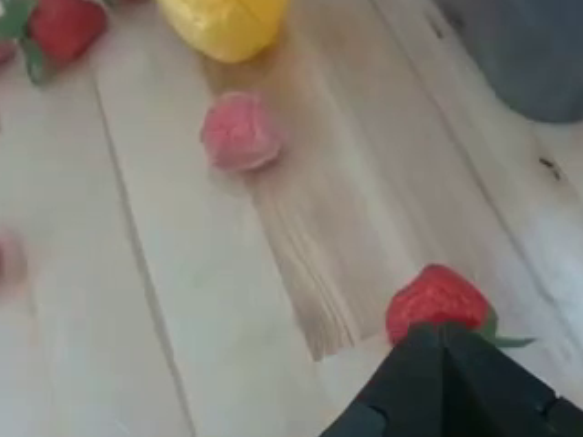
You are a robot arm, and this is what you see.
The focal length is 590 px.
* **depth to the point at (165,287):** 220 mm
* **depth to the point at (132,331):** 216 mm
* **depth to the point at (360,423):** 67 mm
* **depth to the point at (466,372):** 79 mm
